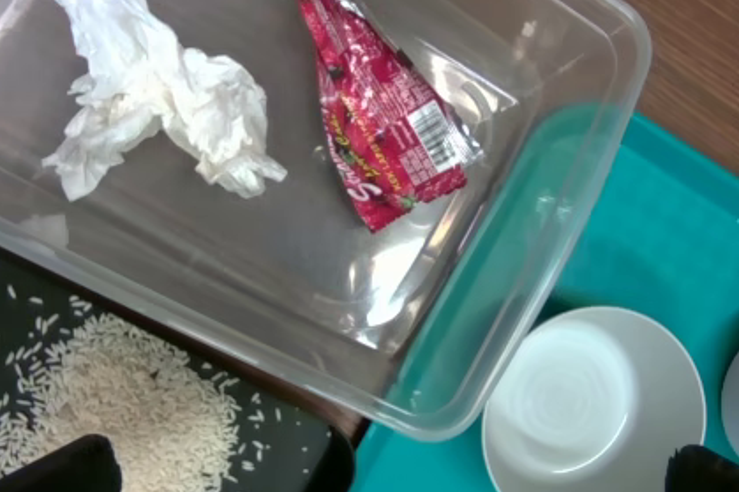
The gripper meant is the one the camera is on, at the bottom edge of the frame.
What would it take, sideways and vertically, for the arm to point at the red snack wrapper? I need it in millimetres.
Answer:
Right by 3 millimetres, then up by 3 millimetres
What would it take, sideways and vertically, for the arm to point at the white tissue near (x=156, y=85)?
A. left by 99 millimetres, then up by 35 millimetres
B. right by 99 millimetres, then up by 35 millimetres
C. left by 99 millimetres, then down by 35 millimetres
D. right by 99 millimetres, then down by 35 millimetres
Answer:
A.
Forward distance along the approach axis, fingertips to the white tissue near (x=156, y=85)?
A. 24 millimetres
B. 47 millimetres
C. 91 millimetres
D. 177 millimetres
Answer:
D.
Robot, how far forward along the gripper's pointing direction is the red snack wrapper from your fingertips?
A. 114 millimetres
B. 392 millimetres
C. 211 millimetres
Answer:
C.
What is the separation between the fingertips and the bowl near (x=595, y=411)?
A. 56 millimetres
B. 123 millimetres
C. 269 millimetres
Answer:
C.
